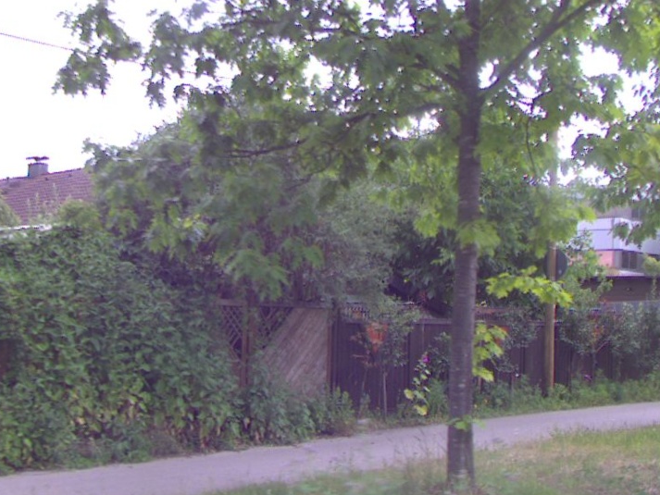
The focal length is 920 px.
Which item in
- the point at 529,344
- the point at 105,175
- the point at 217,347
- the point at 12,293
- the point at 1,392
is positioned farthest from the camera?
the point at 529,344

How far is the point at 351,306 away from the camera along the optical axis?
536 inches

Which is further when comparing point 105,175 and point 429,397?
point 429,397

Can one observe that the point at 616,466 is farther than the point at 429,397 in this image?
No

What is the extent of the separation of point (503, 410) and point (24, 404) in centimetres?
958

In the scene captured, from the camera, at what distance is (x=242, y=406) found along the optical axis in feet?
40.7

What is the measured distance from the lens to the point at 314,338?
14.4 m

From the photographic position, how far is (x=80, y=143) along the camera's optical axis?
338 inches

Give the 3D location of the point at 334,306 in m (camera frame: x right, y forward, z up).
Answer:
(0.04, 13.68, -0.85)

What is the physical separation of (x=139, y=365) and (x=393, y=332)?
505 centimetres

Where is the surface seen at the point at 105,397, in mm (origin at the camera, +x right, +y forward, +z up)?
(-2751, 10955, -1773)

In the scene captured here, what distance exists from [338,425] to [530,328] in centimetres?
613

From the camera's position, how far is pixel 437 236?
70.8 ft

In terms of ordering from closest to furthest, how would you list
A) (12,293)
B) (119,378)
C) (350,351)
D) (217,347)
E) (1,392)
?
(1,392) → (12,293) → (119,378) → (217,347) → (350,351)

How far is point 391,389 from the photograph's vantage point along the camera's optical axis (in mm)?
15785

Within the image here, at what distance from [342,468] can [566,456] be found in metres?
2.54

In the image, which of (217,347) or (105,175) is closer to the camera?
(105,175)

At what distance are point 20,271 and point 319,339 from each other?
5318mm

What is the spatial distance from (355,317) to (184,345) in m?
4.26

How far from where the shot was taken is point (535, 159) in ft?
30.6

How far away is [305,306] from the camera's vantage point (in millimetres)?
14129

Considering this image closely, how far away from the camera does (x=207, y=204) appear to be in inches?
265

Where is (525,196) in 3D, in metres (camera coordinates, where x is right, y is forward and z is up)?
(3.82, 19.32, 0.95)
